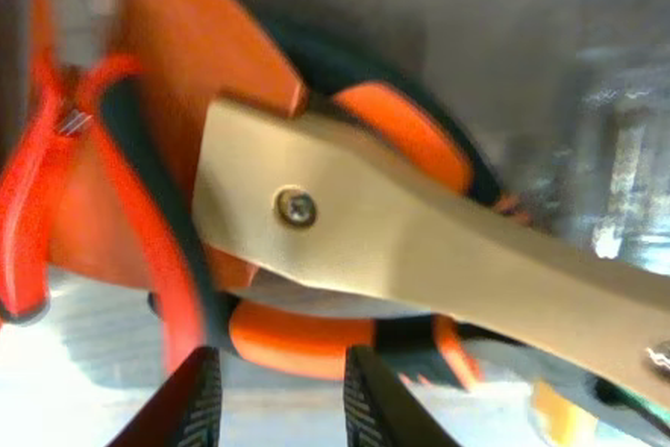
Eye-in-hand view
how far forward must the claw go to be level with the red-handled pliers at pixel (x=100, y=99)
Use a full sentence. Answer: The gripper's remaining advance to be level with the red-handled pliers at pixel (x=100, y=99) is 3.6 cm.
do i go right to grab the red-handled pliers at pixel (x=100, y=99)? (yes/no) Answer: No.
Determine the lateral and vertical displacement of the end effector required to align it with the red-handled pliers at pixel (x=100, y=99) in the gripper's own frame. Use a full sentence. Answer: The alignment correction needed for the red-handled pliers at pixel (x=100, y=99) in the tool frame is 4.0 cm to the left and 4.4 cm up.
